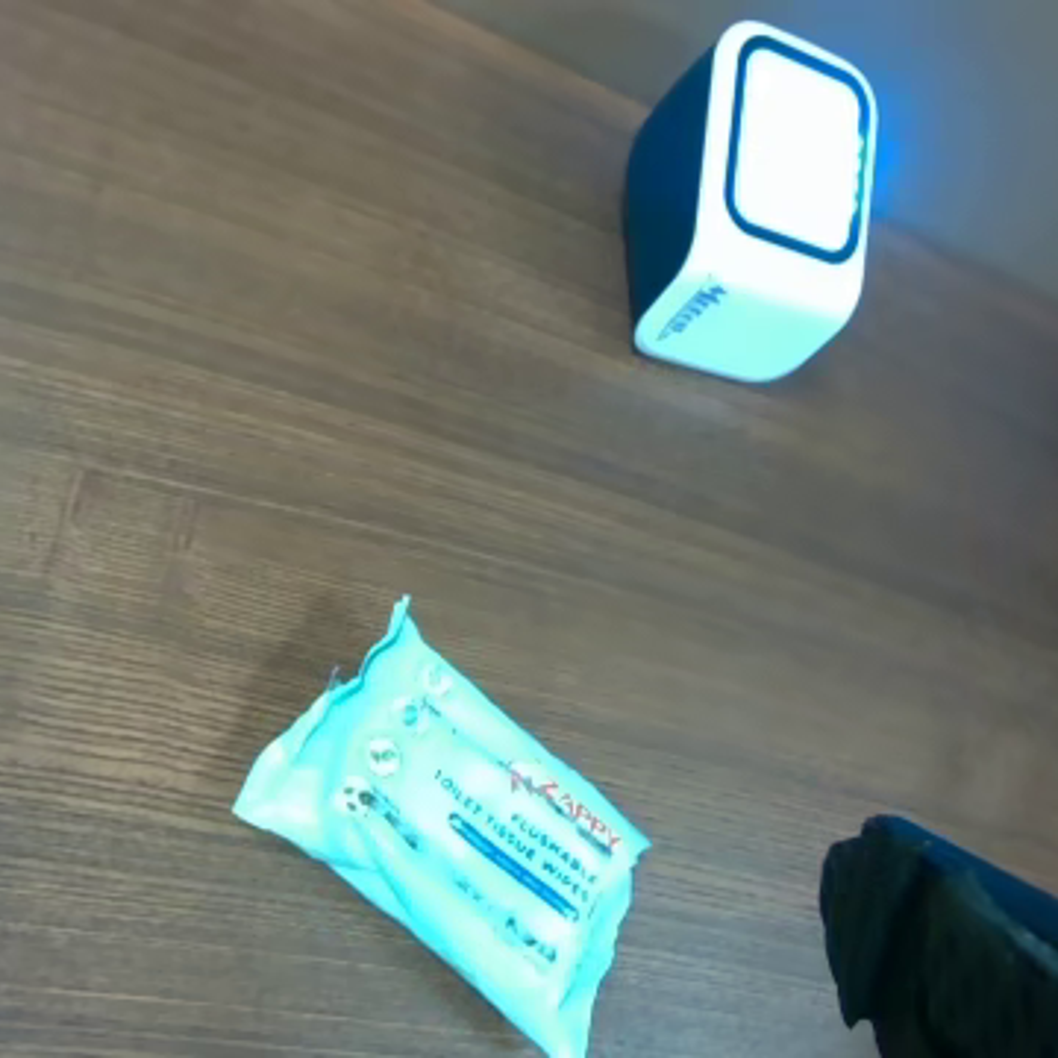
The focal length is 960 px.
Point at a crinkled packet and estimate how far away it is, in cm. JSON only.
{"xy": [404, 780], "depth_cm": 28.0}
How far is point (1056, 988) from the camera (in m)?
0.068
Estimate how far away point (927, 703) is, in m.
0.417
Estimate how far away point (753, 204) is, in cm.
38.4
